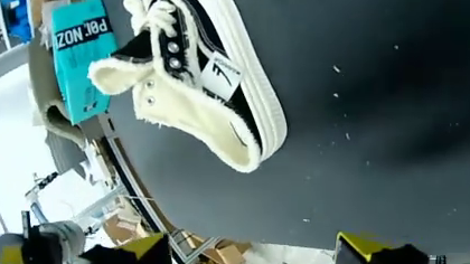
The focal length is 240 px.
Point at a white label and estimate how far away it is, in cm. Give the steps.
Location: (221, 76)
Edges: (206, 67), (237, 87)
Size in pixels = √((237 − 206)² + (87 − 67)²) = 37 px
Physical size ≈ 3.3 cm
Distance = focal length × physical size / size in pixels = 240 × 3.3 / 37 = 21.4 cm
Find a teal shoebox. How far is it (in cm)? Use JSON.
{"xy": [82, 37], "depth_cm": 39.8}
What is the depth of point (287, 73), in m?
0.212
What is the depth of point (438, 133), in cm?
13.8
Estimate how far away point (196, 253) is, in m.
1.389
